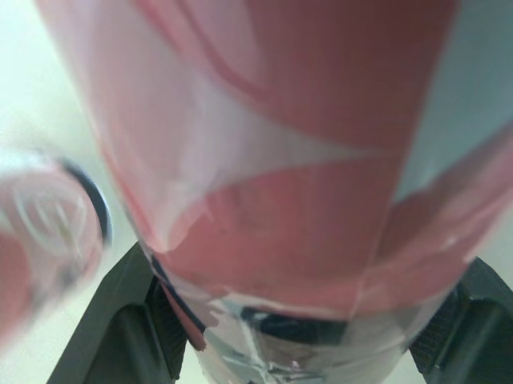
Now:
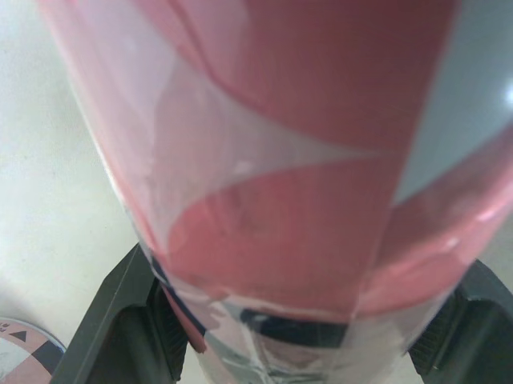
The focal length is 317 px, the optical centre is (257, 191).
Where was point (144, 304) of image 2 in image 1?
on the gripper
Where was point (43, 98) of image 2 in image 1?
out of view
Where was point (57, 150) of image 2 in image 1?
out of view
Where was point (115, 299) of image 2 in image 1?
on the gripper
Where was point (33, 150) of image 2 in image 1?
out of view
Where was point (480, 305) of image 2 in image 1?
on the gripper
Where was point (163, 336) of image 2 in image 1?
on the gripper
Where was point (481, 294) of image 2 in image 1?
on the gripper
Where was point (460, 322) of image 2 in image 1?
on the gripper
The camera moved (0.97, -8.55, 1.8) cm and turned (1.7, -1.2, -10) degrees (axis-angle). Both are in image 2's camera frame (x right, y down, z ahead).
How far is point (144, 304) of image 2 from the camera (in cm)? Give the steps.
In image 1: it moves with the camera, so can't triangulate
Depth ≈ 6.3 cm
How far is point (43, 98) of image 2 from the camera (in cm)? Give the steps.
In image 1: out of view, so can't triangulate
Depth ≈ 11.0 cm
